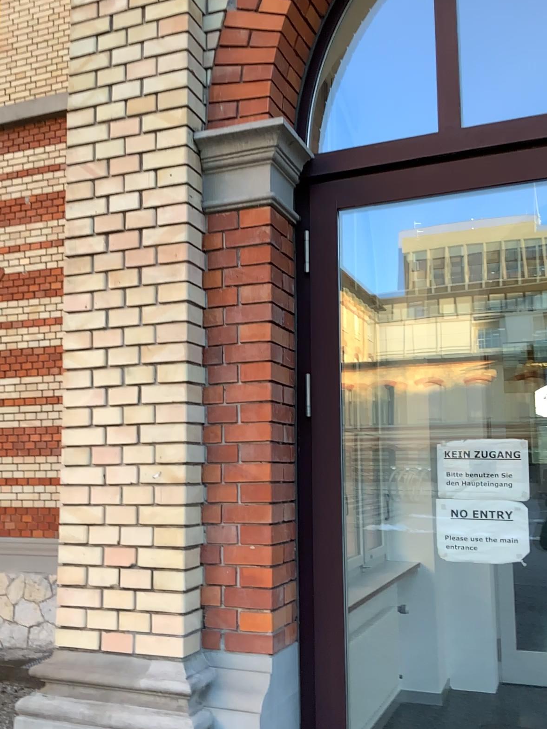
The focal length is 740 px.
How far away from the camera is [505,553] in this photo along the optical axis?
250 centimetres

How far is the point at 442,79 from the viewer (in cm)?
275

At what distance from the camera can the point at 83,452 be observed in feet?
8.65

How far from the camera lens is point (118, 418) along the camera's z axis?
260 centimetres

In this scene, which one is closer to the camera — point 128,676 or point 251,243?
point 128,676

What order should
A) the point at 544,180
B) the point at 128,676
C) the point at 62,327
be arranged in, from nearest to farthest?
the point at 128,676
the point at 544,180
the point at 62,327

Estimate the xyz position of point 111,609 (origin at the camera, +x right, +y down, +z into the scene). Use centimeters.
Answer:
(-55, 84, 251)

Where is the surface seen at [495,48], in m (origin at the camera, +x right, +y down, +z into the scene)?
(1.31, -1.86, 4.40)

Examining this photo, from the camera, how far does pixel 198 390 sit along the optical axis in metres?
2.53

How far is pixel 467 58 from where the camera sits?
447 centimetres

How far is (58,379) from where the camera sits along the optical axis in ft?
8.92

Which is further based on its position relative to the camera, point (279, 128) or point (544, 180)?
point (279, 128)

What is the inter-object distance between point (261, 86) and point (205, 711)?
2.19 metres

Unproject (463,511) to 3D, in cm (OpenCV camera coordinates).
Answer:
(65, 51, 253)

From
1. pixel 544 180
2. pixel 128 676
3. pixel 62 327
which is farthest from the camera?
pixel 62 327

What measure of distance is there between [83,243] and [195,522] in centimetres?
111

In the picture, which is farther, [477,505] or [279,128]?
[279,128]

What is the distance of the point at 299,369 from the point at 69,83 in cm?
142

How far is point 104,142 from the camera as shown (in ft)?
9.11

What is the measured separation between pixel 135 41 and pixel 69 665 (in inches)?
88.6

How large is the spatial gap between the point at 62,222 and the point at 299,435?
3.94 feet

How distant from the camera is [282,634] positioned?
8.15 ft

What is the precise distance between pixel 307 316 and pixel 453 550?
3.20 feet
